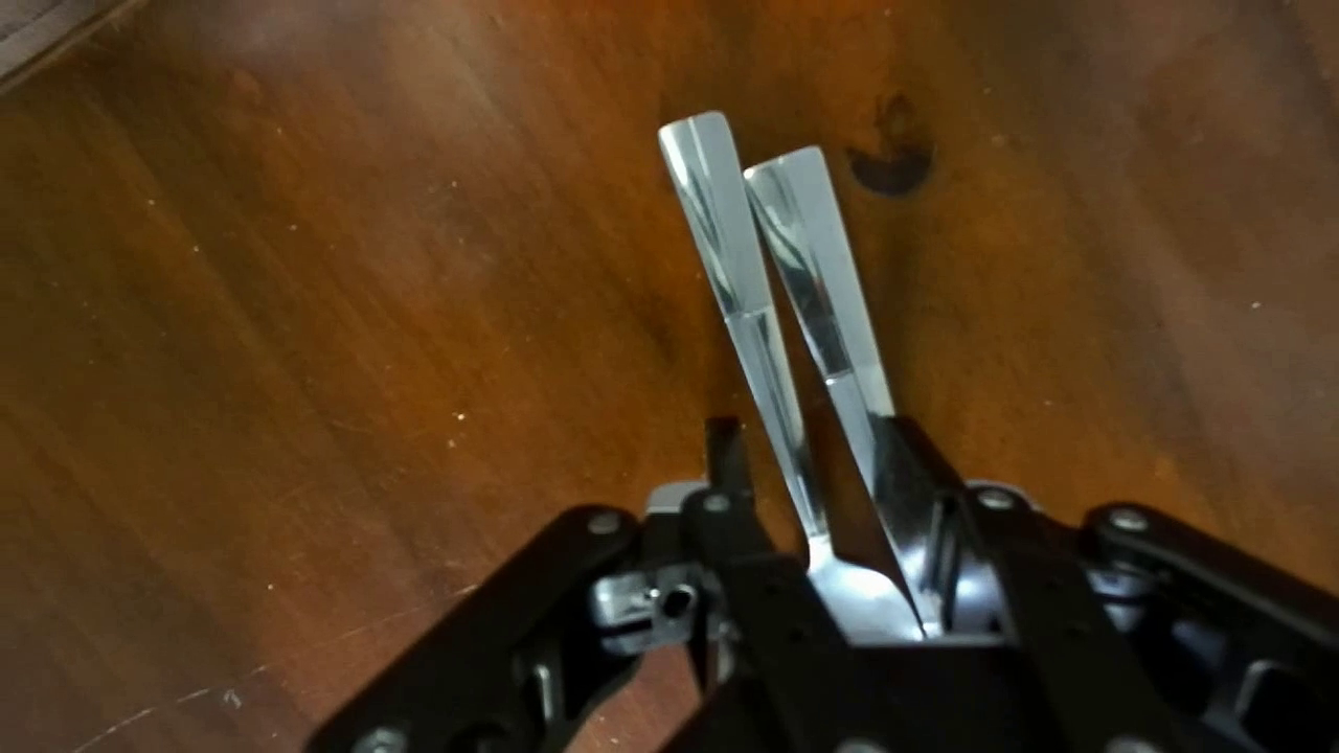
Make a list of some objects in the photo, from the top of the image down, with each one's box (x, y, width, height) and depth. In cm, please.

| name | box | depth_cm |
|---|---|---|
| silver metal spoon | [659, 112, 265, 533] | 16.9 |
| silver metal spoon | [744, 146, 199, 490] | 17.2 |

